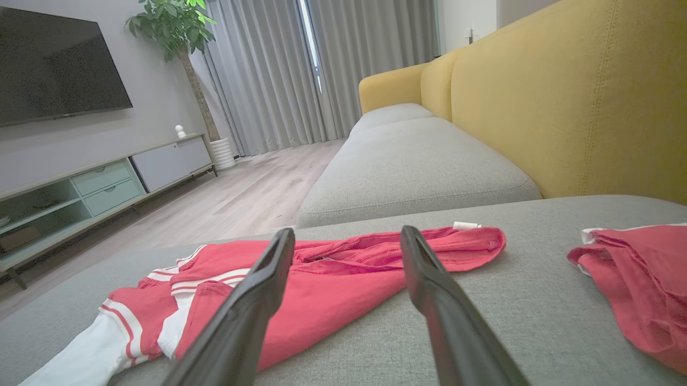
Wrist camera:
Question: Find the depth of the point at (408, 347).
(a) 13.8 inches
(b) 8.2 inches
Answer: (b) 8.2 inches

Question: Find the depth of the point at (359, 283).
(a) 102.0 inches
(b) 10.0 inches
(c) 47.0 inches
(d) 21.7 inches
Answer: (b) 10.0 inches

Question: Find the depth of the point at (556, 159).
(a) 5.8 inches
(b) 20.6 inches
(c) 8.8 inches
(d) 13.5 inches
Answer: (b) 20.6 inches

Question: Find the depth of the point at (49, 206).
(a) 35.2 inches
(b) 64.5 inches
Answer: (b) 64.5 inches

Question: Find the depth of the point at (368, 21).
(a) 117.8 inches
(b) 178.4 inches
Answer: (a) 117.8 inches

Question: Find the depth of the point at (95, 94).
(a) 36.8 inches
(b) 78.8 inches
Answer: (b) 78.8 inches

